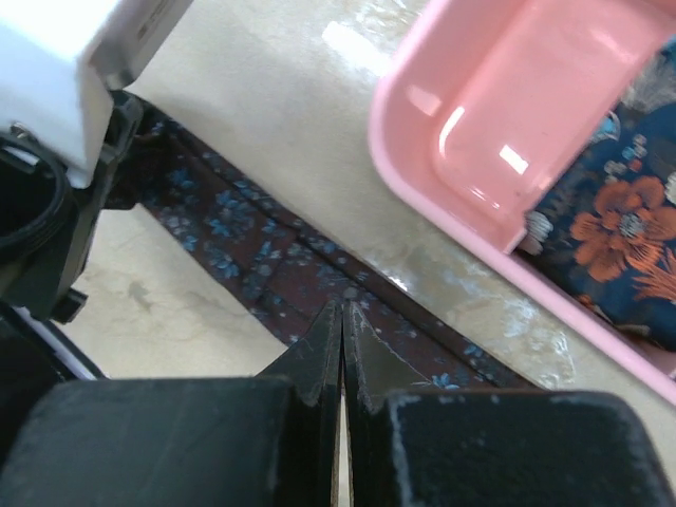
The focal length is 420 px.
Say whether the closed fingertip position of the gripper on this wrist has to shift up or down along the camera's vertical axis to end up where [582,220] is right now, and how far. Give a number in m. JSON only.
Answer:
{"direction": "up", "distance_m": 0.030}

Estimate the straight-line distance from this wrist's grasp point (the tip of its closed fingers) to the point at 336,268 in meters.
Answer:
0.072

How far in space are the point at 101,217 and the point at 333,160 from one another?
6.60 inches

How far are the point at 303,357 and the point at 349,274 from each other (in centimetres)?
12.8

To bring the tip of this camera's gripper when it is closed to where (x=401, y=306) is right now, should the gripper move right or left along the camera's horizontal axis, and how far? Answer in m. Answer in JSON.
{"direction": "right", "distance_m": 0.030}

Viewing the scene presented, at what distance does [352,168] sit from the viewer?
22.1 centimetres

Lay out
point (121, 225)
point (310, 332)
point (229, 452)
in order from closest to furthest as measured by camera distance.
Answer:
point (229, 452) → point (310, 332) → point (121, 225)

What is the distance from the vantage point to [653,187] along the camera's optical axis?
11.7cm

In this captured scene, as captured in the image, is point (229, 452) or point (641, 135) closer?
point (229, 452)

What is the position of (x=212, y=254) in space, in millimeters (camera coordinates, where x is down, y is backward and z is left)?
(-4, -242, 78)

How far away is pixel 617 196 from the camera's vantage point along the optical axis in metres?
0.119

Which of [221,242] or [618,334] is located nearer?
[618,334]

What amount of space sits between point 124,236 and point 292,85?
0.491 feet

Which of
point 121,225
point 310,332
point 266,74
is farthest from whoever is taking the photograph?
point 121,225

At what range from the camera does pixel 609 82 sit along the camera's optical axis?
17.9 cm

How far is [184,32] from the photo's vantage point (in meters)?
0.240

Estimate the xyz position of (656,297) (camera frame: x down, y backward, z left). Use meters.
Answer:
(0.011, -0.124, -0.094)

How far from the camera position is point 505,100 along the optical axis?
0.192 metres

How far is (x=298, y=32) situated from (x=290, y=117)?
44 millimetres

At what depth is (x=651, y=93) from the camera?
0.362ft

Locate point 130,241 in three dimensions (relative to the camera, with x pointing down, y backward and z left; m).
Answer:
(-0.012, -0.272, 0.142)

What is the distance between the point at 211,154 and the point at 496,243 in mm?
174

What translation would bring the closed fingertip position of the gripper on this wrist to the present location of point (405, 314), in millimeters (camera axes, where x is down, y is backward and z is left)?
(10, -64, -31)

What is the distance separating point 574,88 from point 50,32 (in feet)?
0.635

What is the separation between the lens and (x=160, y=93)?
9.84 inches

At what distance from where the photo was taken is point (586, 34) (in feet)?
0.588

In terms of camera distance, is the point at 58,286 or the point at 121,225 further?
the point at 121,225
